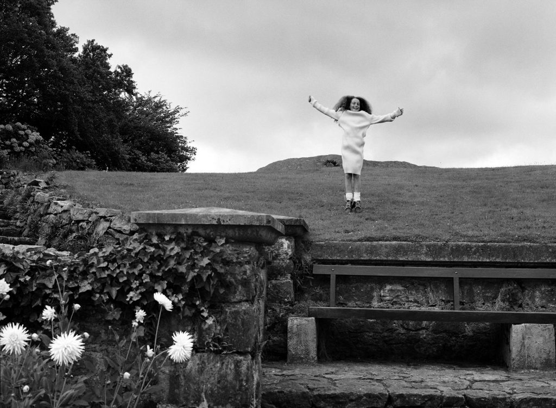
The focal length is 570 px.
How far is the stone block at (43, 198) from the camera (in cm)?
1018.0
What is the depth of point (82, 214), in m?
9.031
